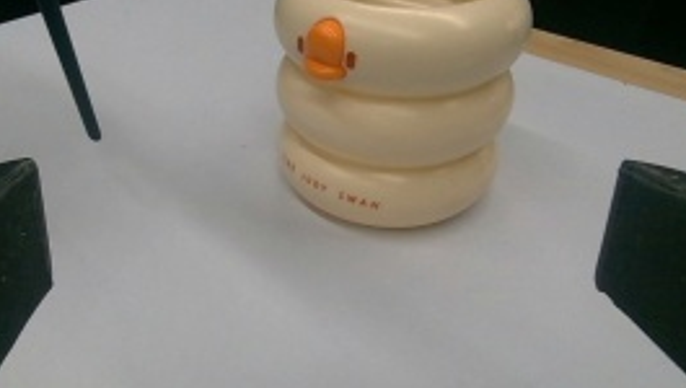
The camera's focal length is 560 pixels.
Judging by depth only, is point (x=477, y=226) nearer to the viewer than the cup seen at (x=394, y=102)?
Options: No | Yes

No

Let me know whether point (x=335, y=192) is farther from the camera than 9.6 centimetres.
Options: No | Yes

Yes

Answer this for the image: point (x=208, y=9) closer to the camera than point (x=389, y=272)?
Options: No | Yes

No

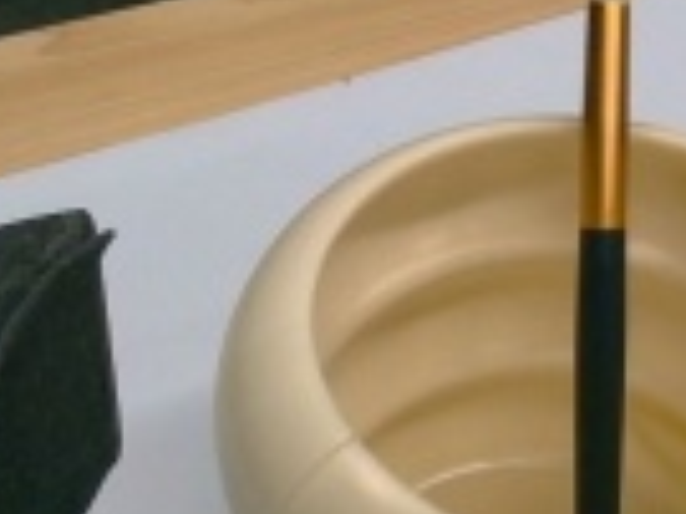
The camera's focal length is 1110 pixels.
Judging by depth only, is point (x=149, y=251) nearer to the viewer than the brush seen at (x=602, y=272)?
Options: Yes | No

No

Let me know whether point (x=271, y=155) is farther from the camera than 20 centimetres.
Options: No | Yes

Yes

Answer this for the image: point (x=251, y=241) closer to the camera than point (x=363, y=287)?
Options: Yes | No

No

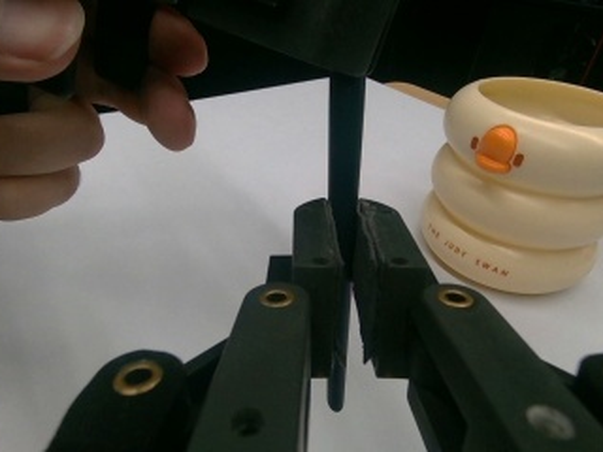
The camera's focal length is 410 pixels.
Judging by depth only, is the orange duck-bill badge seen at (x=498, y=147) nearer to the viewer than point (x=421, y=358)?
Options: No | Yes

No

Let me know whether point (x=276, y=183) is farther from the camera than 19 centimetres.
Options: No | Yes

Yes

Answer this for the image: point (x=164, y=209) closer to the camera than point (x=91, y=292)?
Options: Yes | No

No

